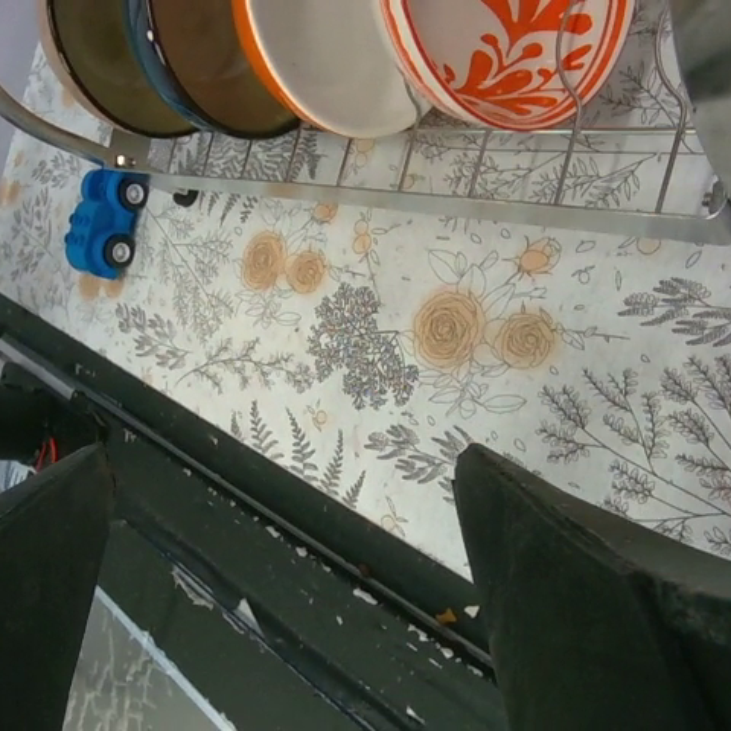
the brown bowl at (93, 64) side relative to gripper (left/right):
left
the brown bowl at (93, 64) distance to camera:
35.2 cm
